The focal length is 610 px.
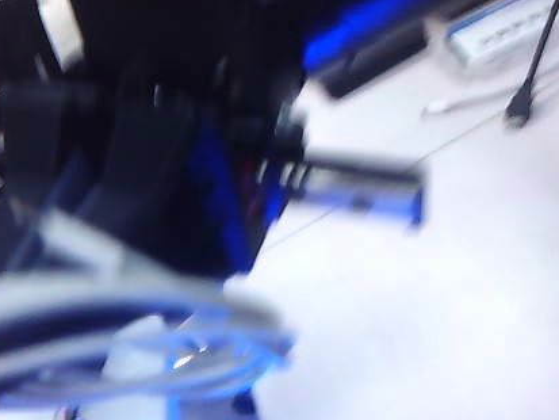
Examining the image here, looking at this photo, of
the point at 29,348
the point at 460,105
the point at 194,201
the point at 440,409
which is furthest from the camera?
the point at 460,105

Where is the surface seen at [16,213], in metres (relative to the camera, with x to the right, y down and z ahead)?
(-0.066, 0.001, 0.157)

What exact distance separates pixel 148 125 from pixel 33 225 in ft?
0.124

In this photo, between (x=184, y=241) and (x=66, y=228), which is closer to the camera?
(x=66, y=228)

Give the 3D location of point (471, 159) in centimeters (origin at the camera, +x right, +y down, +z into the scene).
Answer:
(16.8, -4.4, 53.4)

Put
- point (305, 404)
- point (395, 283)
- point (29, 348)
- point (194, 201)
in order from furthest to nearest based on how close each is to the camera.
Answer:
point (395, 283) > point (305, 404) > point (194, 201) > point (29, 348)

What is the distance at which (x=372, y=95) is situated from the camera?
0.704m

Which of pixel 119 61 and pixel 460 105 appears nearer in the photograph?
pixel 119 61

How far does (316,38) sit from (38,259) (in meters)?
0.132

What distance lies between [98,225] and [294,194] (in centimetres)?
5.7

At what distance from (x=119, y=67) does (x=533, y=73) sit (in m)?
0.461

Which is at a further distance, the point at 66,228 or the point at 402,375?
the point at 402,375

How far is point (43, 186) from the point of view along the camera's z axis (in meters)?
0.164

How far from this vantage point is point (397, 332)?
427mm

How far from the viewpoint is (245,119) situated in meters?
0.172

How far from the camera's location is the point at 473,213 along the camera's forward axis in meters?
0.482

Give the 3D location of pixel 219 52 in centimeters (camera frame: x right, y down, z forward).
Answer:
(-1.7, -4.6, 17.9)

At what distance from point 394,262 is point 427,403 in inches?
5.19

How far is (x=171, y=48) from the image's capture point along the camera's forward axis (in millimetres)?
185

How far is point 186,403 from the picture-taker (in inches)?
18.65

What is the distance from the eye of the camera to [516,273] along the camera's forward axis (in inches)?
16.41

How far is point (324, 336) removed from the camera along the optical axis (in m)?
0.457

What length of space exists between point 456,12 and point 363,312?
43.1 centimetres
